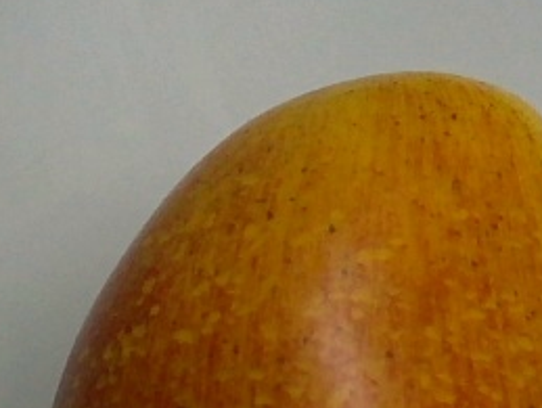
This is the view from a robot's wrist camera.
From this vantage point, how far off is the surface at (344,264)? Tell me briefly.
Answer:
67 mm, roughly.
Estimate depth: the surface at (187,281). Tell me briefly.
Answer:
70 mm, roughly.
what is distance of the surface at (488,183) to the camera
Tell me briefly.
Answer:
The depth is 75 mm.
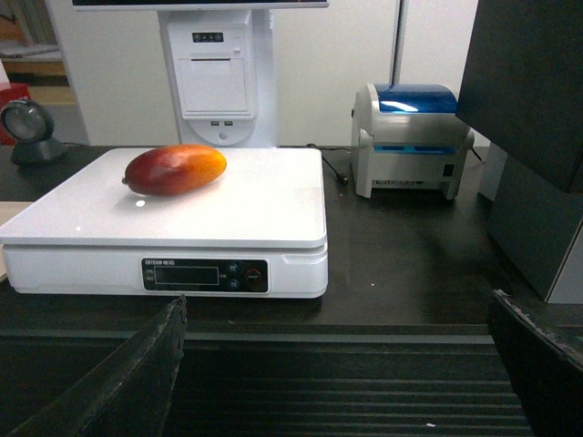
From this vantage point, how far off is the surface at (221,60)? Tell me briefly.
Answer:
577 mm, roughly.
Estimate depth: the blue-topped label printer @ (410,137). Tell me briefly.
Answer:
582 mm, roughly.
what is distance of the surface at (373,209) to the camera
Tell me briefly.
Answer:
The depth is 612 mm.
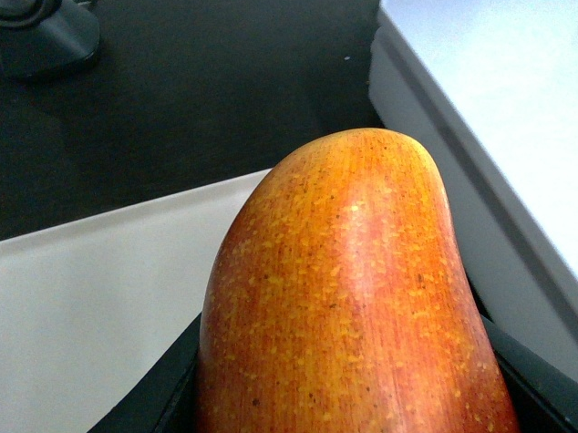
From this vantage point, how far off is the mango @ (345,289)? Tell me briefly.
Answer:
60 mm, roughly.
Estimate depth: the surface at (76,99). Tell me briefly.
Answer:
355 mm, roughly.
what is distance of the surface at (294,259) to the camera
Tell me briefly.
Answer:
The depth is 65 mm.
